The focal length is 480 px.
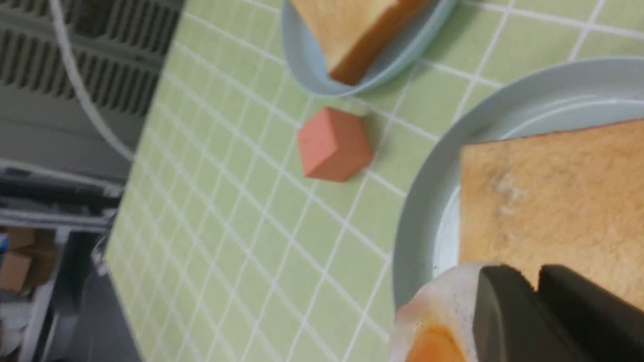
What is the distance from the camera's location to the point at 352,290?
0.330m

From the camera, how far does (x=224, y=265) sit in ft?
1.533

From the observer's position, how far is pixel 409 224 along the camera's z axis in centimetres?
28.1

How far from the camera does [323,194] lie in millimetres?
372

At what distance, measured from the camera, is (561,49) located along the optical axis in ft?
0.811

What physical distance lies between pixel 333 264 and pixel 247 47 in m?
0.270

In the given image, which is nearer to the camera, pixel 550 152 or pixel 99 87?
pixel 550 152

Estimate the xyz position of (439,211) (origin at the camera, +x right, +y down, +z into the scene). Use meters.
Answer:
(0.068, 0.018, 0.281)

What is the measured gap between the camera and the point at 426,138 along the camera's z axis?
30.5 centimetres

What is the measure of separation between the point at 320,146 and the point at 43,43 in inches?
20.36

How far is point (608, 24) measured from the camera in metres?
0.232

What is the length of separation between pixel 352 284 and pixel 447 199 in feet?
0.313

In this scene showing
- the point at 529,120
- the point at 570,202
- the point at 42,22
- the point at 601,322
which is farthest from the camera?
the point at 42,22

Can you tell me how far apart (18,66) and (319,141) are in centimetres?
52.7

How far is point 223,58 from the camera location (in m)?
0.548

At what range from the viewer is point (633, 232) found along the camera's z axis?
0.185m

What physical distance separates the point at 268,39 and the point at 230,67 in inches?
2.83

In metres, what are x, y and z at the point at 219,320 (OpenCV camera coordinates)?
(-0.096, 0.131, 0.457)

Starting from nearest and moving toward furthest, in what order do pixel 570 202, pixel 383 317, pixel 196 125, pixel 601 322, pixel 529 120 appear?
1. pixel 601 322
2. pixel 570 202
3. pixel 529 120
4. pixel 383 317
5. pixel 196 125

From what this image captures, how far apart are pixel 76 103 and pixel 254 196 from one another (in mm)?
407

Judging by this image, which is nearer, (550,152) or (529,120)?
(550,152)

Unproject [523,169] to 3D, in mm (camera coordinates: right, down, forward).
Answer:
(96, -6, 230)

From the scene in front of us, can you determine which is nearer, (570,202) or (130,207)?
(570,202)
